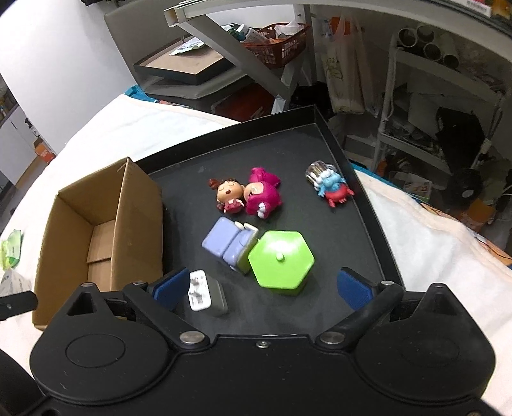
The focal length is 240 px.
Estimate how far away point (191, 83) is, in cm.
56.4
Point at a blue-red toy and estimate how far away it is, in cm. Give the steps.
Location: (331, 187)
Edge pixels: (313, 162), (343, 203)
Size in pixels = √((343 − 313)² + (203 − 162)²) = 51 px
Real size ≈ 5.9 cm
Distance from the camera = focal length × real size ÷ size in pixels = 240 × 5.9 ÷ 51 = 27.8 cm
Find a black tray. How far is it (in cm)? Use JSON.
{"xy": [361, 192], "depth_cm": 23.5}
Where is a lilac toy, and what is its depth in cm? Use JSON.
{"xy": [228, 245], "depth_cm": 22.2}
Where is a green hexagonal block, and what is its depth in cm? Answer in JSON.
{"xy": [281, 260], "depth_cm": 19.5}
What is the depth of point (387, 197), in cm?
24.5
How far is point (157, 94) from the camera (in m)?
0.635
